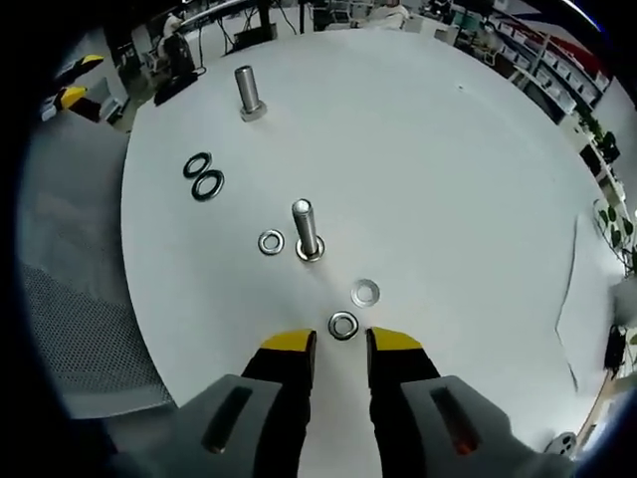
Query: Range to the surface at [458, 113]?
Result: Roughly 9.2 inches.
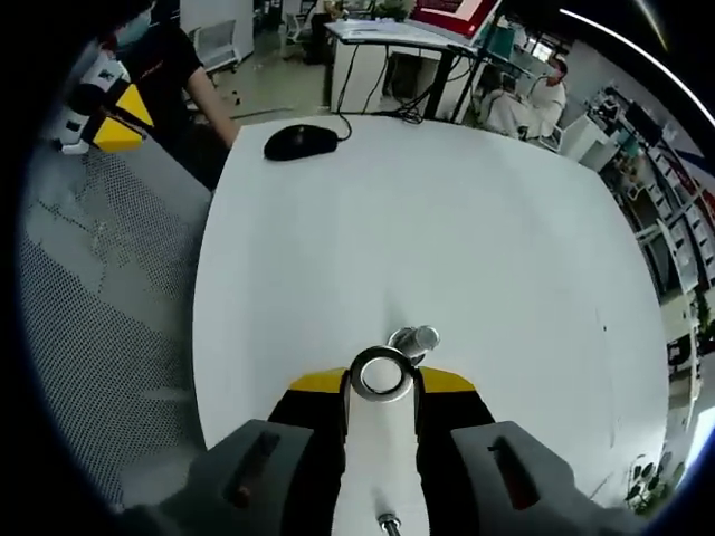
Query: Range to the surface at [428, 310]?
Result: Roughly 9.3 inches.
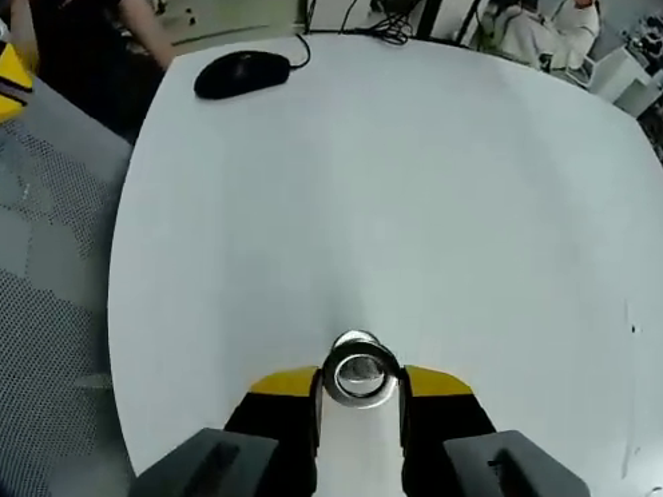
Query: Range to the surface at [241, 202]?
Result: Roughly 9.1 inches.
